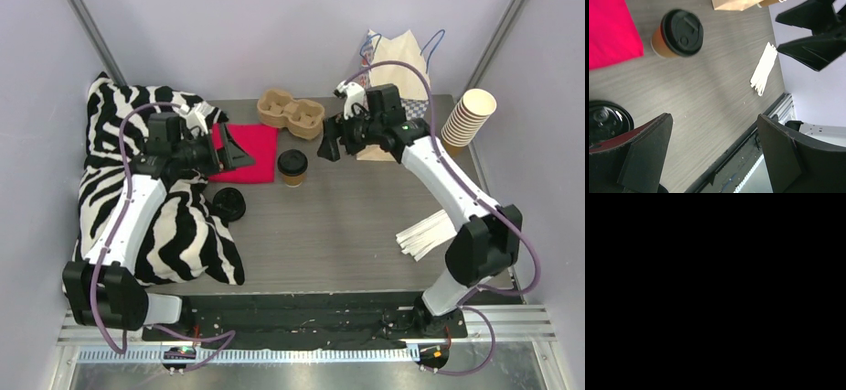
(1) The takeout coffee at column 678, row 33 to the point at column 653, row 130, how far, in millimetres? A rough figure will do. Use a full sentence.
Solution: The point at column 653, row 130 lies at a distance from the takeout coffee at column 678, row 33 of about 222mm.
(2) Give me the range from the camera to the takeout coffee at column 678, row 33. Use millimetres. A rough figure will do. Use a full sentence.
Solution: Measured from the camera, the takeout coffee at column 678, row 33 is 278mm away.
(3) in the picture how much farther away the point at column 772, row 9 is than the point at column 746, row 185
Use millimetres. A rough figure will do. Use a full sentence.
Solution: The depth of the point at column 772, row 9 minus the depth of the point at column 746, row 185 comes out to 152mm.
